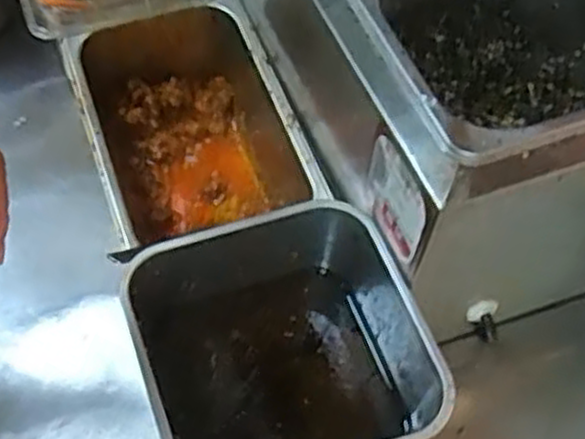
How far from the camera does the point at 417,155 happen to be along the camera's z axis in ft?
1.543

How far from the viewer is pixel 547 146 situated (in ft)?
1.549

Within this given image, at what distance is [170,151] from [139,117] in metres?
0.041

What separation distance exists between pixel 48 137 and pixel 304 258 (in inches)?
11.33

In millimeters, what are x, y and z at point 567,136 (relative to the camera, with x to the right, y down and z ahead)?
(154, -46, 475)

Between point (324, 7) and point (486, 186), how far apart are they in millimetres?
166

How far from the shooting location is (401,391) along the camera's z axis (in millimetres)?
550

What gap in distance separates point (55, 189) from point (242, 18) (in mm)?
224

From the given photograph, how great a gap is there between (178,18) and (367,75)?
25.7cm

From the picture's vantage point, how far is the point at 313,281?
24.57 inches

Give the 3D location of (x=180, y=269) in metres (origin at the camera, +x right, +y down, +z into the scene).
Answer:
(-0.079, 0.035, 0.554)

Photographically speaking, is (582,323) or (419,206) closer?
(419,206)

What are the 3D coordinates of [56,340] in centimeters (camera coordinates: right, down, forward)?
(-19.5, 10.0, 63.3)

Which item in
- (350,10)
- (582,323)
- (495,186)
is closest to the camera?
(495,186)

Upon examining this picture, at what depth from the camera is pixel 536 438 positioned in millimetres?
624

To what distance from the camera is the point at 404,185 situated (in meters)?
0.481

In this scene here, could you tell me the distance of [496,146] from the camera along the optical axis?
467 mm

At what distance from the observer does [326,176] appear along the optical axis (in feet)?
2.031

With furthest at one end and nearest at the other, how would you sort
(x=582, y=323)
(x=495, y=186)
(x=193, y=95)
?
(x=193, y=95)
(x=582, y=323)
(x=495, y=186)

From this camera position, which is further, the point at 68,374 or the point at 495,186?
the point at 68,374

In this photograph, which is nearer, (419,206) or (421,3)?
(419,206)

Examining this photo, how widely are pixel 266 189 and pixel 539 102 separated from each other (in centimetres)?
23.6

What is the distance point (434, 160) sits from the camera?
0.467 metres
